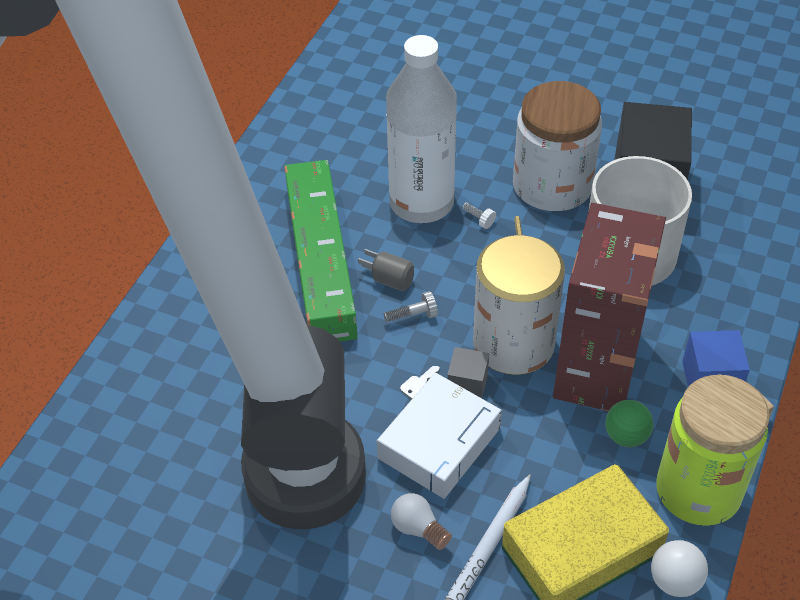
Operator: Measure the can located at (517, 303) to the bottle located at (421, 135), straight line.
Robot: About 0.204m.
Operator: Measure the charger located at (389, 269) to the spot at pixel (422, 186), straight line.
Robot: About 0.093m.
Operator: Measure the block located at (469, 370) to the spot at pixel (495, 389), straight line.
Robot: About 0.039m.
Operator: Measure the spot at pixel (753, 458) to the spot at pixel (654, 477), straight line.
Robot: About 0.118m.
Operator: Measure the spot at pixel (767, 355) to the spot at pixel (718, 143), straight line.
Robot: About 0.276m.
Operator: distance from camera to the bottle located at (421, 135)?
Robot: About 1.119m.
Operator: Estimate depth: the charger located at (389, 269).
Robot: About 1.135m.
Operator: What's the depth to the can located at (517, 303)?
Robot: About 1.009m.
